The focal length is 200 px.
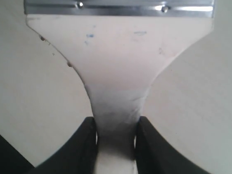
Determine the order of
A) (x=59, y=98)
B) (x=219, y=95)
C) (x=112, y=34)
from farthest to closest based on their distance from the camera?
(x=59, y=98) > (x=219, y=95) > (x=112, y=34)

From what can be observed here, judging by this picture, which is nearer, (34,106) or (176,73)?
(176,73)

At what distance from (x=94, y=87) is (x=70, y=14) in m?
0.04

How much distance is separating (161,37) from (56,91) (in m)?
0.31

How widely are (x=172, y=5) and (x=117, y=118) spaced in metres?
0.07

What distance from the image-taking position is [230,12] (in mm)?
328

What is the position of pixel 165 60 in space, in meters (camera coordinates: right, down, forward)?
(0.026, -0.014, 0.107)

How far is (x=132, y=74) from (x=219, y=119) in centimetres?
28.3

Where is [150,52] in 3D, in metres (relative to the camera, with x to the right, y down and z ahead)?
(0.018, -0.018, 0.106)

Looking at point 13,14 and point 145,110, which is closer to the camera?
point 145,110

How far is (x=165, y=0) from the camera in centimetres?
9.9

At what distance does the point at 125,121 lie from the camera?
0.374ft

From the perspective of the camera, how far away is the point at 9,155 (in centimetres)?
40.1

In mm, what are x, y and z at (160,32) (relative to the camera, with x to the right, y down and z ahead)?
(23, -28, 103)

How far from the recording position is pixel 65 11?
0.329ft

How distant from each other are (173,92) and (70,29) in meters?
0.27

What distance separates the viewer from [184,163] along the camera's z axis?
75 mm

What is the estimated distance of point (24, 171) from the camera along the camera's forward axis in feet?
1.30

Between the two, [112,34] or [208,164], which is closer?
[112,34]

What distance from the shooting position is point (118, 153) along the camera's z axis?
119 mm

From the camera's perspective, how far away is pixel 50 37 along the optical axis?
0.10 meters

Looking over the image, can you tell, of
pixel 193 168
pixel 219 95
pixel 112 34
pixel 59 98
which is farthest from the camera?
pixel 59 98

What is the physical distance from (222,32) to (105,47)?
0.29 m
